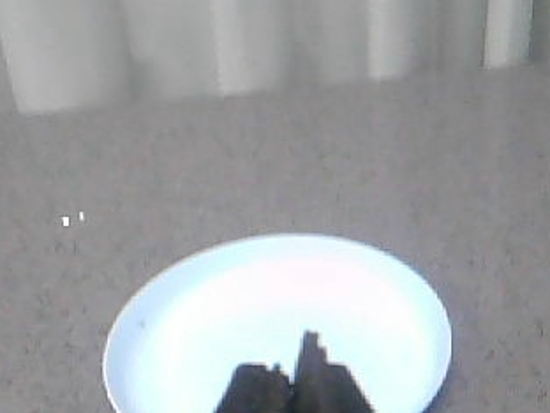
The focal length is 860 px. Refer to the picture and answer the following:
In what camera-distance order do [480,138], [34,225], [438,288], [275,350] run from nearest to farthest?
1. [275,350]
2. [438,288]
3. [34,225]
4. [480,138]

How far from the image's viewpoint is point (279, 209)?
0.602 meters

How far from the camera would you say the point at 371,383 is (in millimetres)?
451

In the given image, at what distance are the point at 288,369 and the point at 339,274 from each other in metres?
0.078

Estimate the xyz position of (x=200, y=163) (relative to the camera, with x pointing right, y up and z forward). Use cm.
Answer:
(-5.7, 3.3, 66.3)

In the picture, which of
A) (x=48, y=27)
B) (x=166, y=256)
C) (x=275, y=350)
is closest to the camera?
(x=275, y=350)

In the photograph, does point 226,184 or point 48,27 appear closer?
point 226,184

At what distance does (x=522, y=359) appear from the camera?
0.457 m

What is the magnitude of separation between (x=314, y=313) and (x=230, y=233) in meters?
0.104

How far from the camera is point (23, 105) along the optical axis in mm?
772

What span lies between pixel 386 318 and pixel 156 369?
0.435 feet

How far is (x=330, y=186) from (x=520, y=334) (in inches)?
7.66

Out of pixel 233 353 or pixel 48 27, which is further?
pixel 48 27

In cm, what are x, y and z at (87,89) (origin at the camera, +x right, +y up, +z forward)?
(-16.4, 10.3, 76.6)

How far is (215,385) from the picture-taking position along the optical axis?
46.2 cm

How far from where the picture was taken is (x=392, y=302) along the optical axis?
0.493 meters

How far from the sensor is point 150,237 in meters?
0.586

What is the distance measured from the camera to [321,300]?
1.686 feet

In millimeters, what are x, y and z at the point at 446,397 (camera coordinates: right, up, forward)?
(88, -98, 440)

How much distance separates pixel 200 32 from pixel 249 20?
0.046 metres

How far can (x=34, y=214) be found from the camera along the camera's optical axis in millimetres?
625

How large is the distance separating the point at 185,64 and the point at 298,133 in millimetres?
143

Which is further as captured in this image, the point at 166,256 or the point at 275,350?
the point at 166,256
